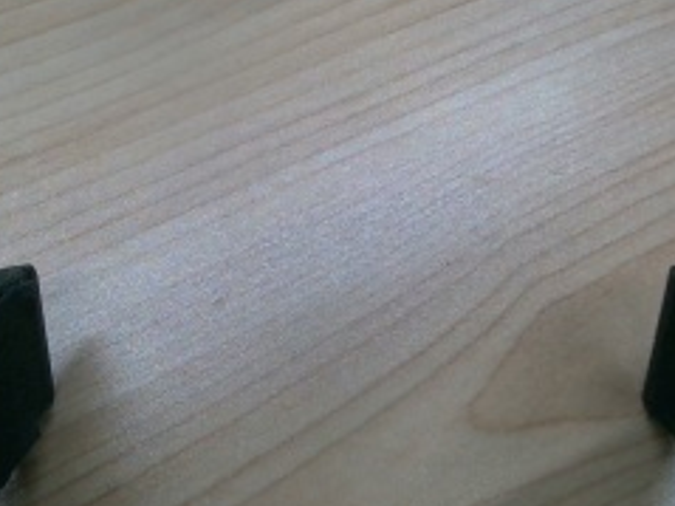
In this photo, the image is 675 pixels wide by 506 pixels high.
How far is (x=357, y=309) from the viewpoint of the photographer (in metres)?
0.10

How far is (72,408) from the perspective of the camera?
93 millimetres

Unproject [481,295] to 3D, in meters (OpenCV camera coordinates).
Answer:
(0.024, 0.007, 0.107)

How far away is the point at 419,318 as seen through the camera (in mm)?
104

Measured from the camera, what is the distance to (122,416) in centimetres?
9.3

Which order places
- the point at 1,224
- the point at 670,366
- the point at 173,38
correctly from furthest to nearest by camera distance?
the point at 173,38, the point at 1,224, the point at 670,366

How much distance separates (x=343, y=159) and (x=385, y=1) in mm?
43

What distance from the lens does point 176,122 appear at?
11.8 cm

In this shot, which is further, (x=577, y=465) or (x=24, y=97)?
(x=24, y=97)

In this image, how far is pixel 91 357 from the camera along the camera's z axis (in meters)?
0.10

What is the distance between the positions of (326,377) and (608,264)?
5.4 cm

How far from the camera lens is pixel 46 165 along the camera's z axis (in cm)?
11.1

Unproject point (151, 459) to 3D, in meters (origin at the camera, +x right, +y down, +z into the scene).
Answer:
(-0.028, 0.031, 0.091)

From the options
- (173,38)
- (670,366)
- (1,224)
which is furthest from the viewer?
(173,38)

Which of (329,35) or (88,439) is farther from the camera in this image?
(329,35)

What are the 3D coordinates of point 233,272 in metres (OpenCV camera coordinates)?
(-0.018, 0.003, 0.105)

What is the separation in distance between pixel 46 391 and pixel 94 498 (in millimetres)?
18

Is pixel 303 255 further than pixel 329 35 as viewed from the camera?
No

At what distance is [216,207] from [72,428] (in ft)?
0.14

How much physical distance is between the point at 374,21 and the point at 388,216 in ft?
0.16

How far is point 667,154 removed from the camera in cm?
12.3

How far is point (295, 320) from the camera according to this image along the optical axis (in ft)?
0.34

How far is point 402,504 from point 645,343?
1.93 inches
